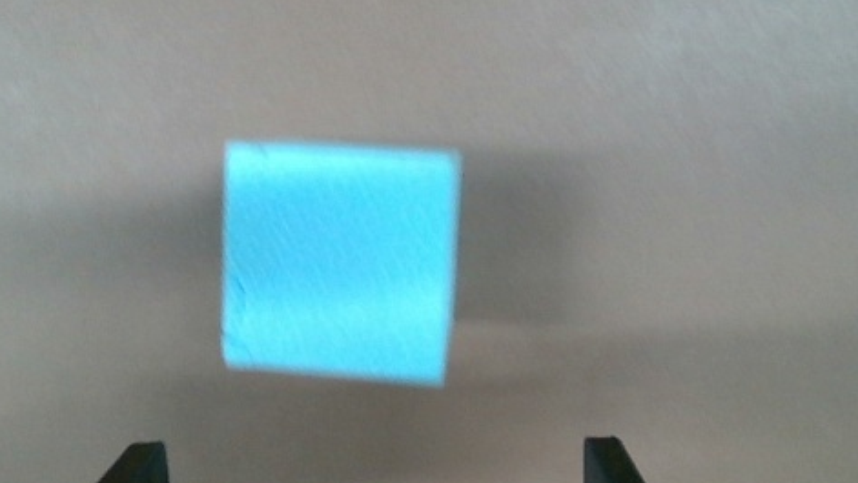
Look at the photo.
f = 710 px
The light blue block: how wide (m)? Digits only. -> 0.059
